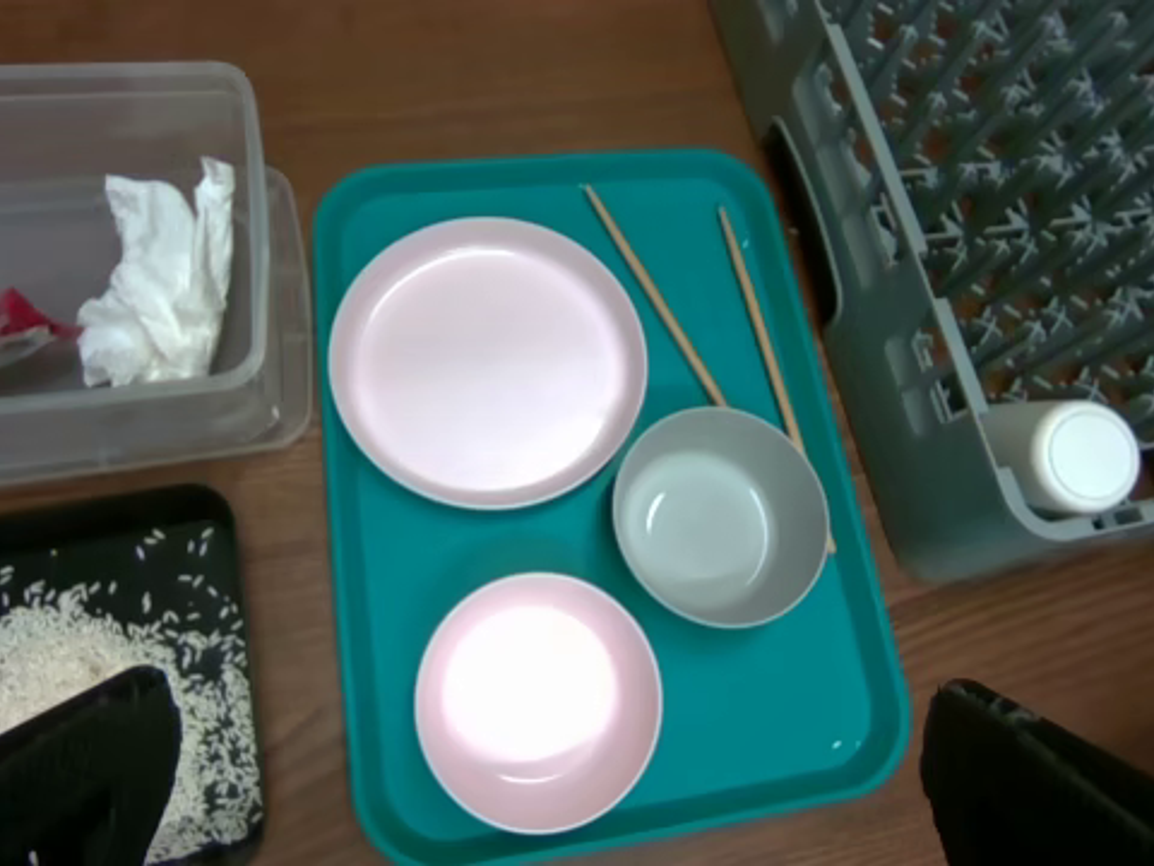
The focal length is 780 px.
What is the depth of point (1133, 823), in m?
0.063
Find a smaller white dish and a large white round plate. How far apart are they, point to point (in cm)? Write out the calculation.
Smaller white dish: at (539, 672), depth ≈ 41.6 cm
Large white round plate: at (486, 340), depth ≈ 47.9 cm
Difference across the image ≈ 18.7 cm
Depth difference = 47.9 - 41.6 = 6.3 cm
Total distance = sqrt(difference across the image^2 + depth difference^2) = sqrt(18.7^2 + 6.3^2) = 19.7 cm
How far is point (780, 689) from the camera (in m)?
0.438
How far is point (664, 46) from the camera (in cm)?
58.0
